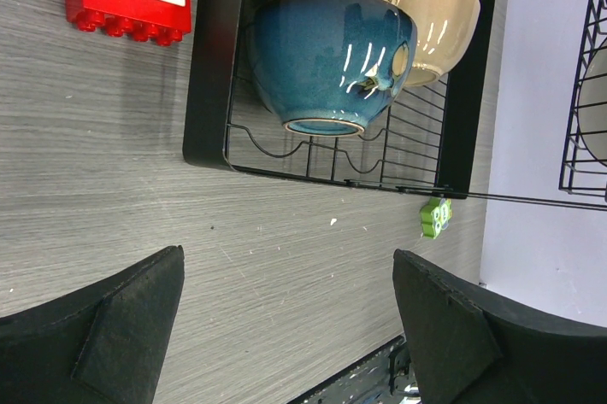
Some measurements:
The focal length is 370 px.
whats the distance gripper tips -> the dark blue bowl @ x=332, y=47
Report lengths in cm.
13.2 cm

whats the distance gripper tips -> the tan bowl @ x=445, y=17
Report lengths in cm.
27.9 cm

